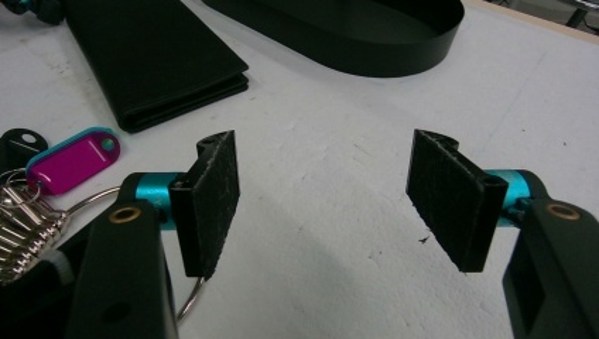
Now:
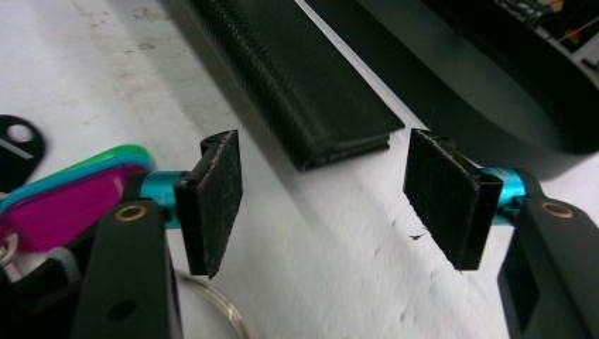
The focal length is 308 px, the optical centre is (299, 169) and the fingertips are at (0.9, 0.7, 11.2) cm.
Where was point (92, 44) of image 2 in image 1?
[63, 83]
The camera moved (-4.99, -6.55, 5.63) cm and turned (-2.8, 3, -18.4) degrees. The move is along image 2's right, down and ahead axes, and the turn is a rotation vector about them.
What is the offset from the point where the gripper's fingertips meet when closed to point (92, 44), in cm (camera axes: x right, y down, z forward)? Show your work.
Match in image 1: (63, 83)
Lens distortion: small
With the camera's turn undone = (63, 83) rotated by (2.8, -3, 18.4) degrees = (76, -15)
Disparity in y = -15 − 44 = -59 px
Pixels from centre = -15 − 169 = -184 px
Depth = (focal length × move down − pixels from centre × move ahead) ÷ disparity = (308 × (-6.55) − (-184) × 5.63) ÷ (-59) = (-2017.4 − (-1035.92)) ÷ (-59) = -981.48 ÷ (-59) = 16.6 cm
Right of the camera ≈ -11.3 cm
Down from the camera ≈ -6.8 cm
From the fingertips = (right, down, depth) − fingertips = (-11.3, -6.8, 16.6) − (0.9, 0.7, 11.2) = (-12.2, -7.5, 5.4) cm
If I closed now, would that point be between the fingertips? no
